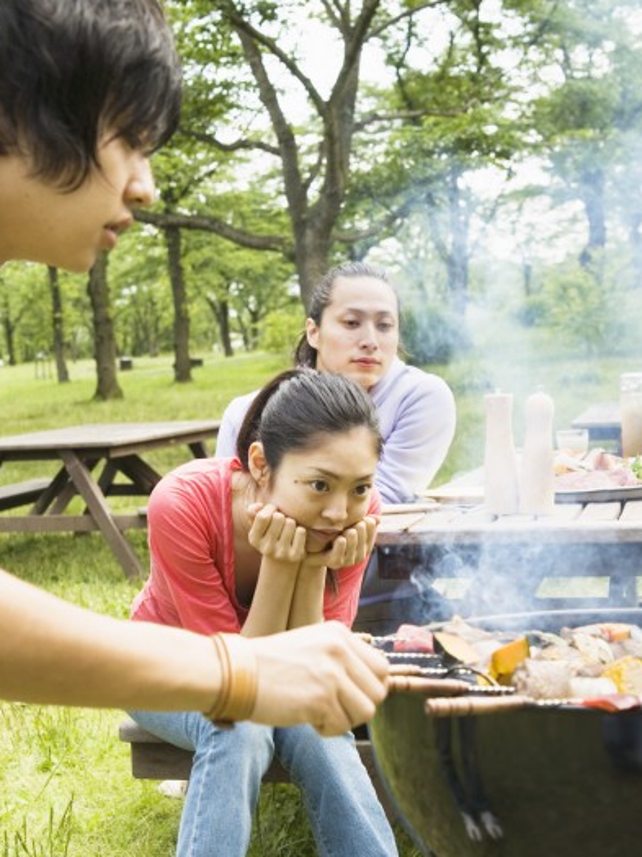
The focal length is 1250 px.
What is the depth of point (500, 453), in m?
3.309
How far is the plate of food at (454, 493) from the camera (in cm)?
373.6
